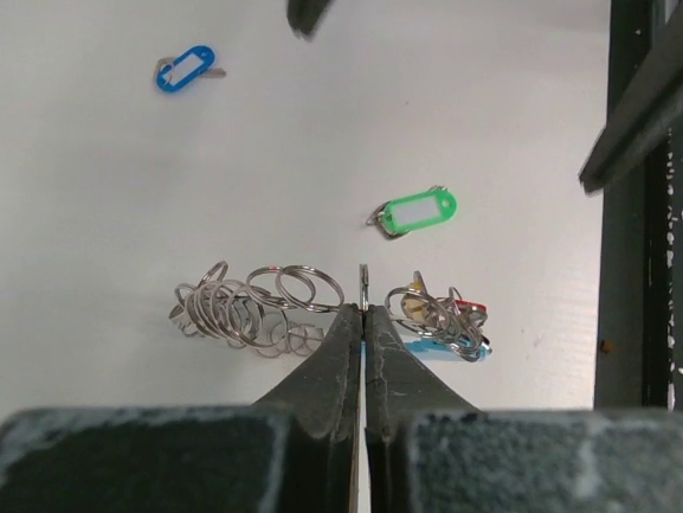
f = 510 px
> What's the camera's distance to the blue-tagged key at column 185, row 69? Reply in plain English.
The blue-tagged key at column 185, row 69 appears at a camera distance of 380 millimetres.
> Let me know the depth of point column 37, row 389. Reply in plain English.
Point column 37, row 389 is at a depth of 307 millimetres.
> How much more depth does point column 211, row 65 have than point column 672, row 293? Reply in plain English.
The depth of point column 211, row 65 exceeds that of point column 672, row 293 by 89 millimetres.
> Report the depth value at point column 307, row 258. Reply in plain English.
In camera coordinates, point column 307, row 258 has a depth of 323 millimetres.
